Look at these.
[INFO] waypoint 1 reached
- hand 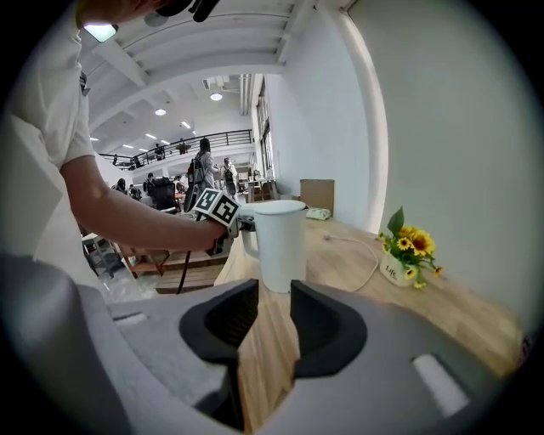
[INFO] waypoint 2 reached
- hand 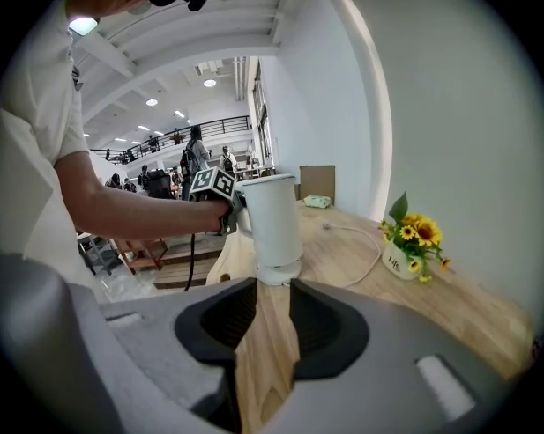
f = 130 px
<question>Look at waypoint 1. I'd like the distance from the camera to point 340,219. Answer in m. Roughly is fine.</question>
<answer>0.98 m</answer>
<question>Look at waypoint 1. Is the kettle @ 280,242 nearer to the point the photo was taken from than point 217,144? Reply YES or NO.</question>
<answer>YES</answer>
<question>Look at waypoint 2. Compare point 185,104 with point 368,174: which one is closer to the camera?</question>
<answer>point 368,174</answer>
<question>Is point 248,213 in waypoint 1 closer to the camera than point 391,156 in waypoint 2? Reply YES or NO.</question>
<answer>YES</answer>
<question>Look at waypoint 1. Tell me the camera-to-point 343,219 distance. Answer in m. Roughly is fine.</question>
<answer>0.94 m</answer>
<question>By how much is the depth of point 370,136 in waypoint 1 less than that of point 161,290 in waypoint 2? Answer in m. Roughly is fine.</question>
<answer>0.64 m</answer>
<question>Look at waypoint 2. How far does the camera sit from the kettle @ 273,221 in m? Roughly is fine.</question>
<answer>0.29 m</answer>
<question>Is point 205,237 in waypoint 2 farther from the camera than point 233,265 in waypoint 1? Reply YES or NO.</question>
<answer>YES</answer>
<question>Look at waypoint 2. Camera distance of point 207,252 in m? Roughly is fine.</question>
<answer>1.55 m</answer>
